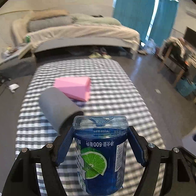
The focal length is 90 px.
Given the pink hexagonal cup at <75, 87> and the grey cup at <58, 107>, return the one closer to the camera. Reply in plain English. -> Should be the grey cup.
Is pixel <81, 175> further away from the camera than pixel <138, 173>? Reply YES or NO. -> NO
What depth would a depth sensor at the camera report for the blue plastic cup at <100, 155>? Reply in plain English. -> I'd say 80 mm.
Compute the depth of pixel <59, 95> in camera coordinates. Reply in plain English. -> I'd say 186 mm.
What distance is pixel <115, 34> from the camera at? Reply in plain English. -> Somewhere near 1266 mm.
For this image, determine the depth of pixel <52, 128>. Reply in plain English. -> About 198 mm.
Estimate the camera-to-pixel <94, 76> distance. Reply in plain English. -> Close to 340 mm.
